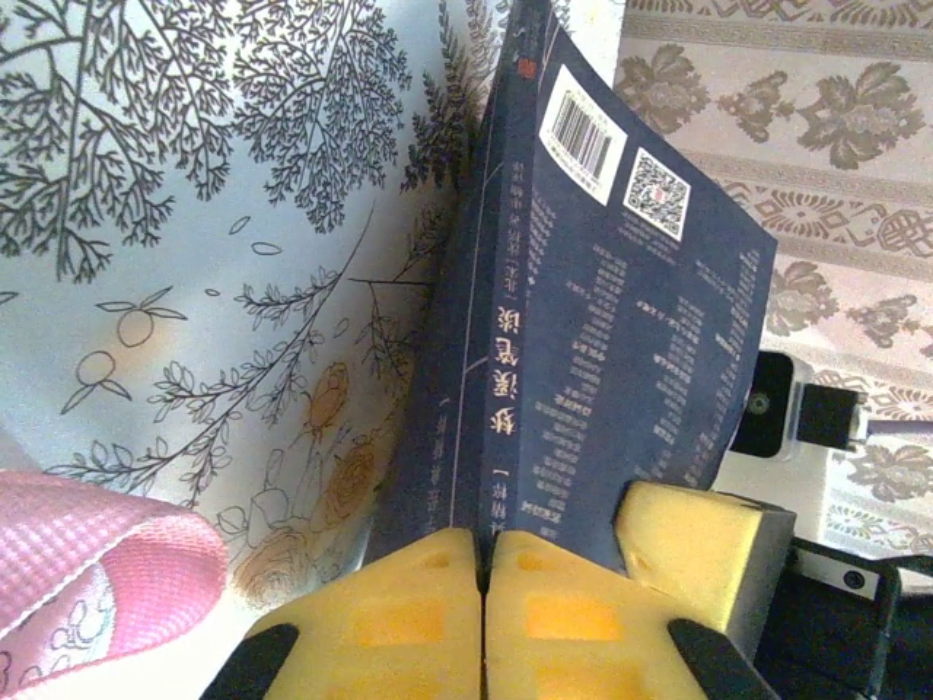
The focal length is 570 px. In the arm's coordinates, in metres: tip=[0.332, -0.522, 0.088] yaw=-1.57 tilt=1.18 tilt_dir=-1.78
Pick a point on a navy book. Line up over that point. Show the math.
Navy book: pixel (613, 350)
Going straight down, the gripper lands at: (185, 448)
Error right in the image ≈ 0.084 m
Error up in the image ≈ -0.013 m (measured parallel to the ground, though from here the point appears above the landing spot)
Image right, in the arm's axes = (cos(yaw), sin(yaw)) = (cos(-1.57), sin(-1.57)) = (0.001, -1.000)
Image up, in the arm's axes = (-sin(yaw), cos(yaw)) = (1.000, 0.001)
Move = error right × image right + error up × image up = 0.084 × (0.001, -1.000) + (-0.013) × (1.000, 0.001) = (-0.013, -0.084) m
Target = tip + move = (0.332, -0.522) + (-0.013, -0.084) = (0.319, -0.606) m
Distance to move = √((-0.013)² + (-0.084)²) = 0.085 m
Lined up before the move (within 0.02 m)? 0.085 ≥ 0.02, so no
